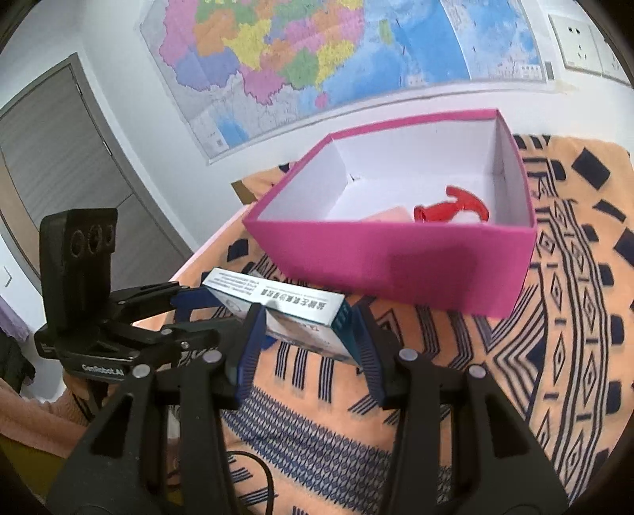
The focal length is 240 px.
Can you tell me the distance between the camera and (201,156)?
754 millimetres

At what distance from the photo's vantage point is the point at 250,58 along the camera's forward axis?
1.294ft

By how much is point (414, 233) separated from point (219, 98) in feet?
2.01

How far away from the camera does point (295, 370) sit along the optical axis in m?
0.22

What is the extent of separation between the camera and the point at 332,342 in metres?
0.12

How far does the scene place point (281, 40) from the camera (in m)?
0.34

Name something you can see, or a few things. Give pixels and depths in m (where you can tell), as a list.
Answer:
- pink box [396, 261]: 0.185 m
- red plastic spray trigger [452, 208]: 0.262 m
- orange cloth [555, 317]

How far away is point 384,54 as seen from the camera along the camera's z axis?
0.28 m

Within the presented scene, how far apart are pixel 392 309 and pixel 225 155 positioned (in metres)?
0.66

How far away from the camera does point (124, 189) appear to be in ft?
3.58

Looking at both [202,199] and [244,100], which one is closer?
[244,100]

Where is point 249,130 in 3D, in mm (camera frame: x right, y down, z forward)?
(-147, -301, 556)

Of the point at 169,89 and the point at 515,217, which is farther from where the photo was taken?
the point at 169,89

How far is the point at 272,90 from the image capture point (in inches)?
17.25

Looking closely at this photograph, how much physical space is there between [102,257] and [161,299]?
0.07m

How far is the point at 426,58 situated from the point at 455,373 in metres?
0.40

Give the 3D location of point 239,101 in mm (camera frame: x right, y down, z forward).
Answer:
(-165, -358, 500)

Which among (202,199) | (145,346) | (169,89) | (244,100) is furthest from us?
(202,199)
